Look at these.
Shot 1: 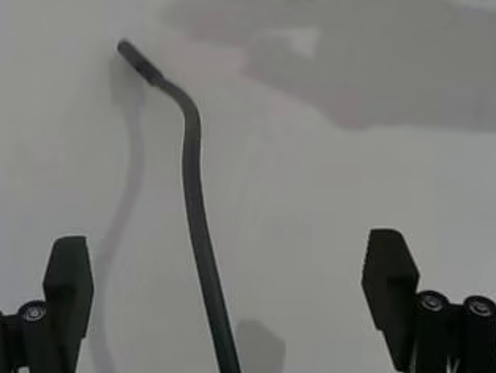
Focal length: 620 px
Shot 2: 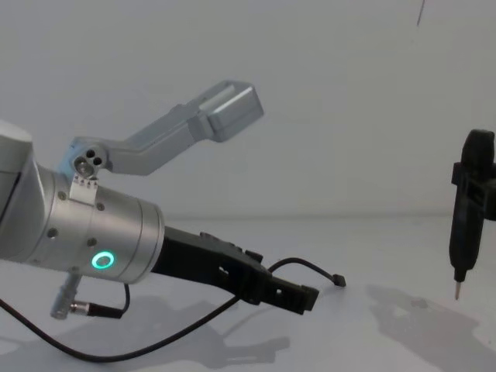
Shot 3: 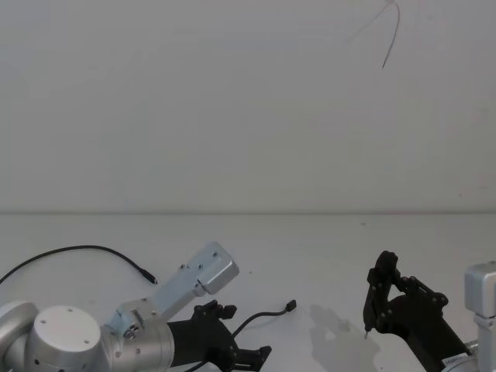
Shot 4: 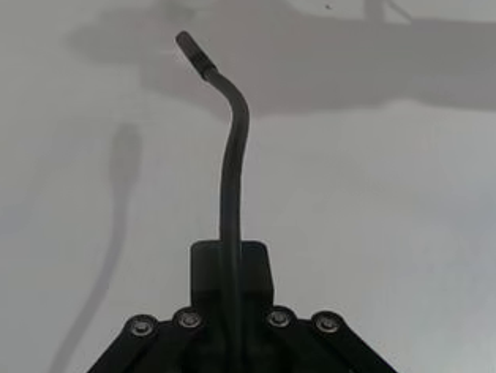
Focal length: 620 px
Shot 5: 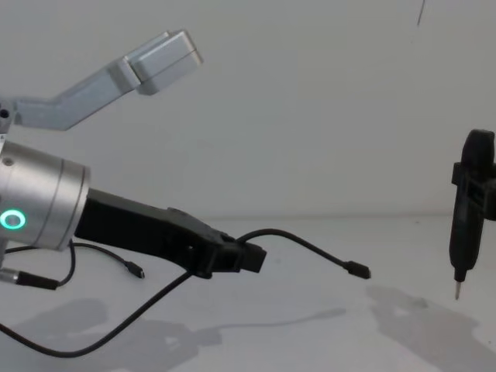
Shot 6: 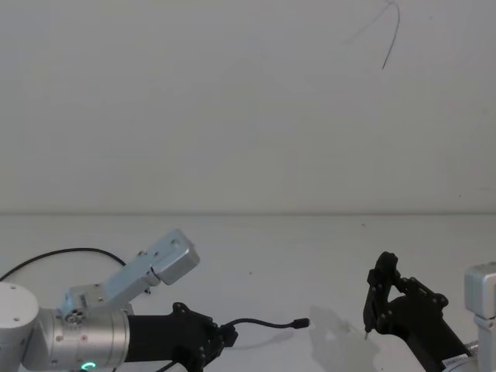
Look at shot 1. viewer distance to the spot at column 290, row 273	237 millimeters
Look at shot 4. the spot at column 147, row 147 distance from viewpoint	292 millimeters
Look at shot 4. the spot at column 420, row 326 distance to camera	250 millimeters
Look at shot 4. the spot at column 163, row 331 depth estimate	138 millimeters
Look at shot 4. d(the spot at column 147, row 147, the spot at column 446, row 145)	145 millimeters
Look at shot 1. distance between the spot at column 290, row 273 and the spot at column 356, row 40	121 millimeters
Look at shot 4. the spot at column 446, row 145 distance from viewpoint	310 millimeters
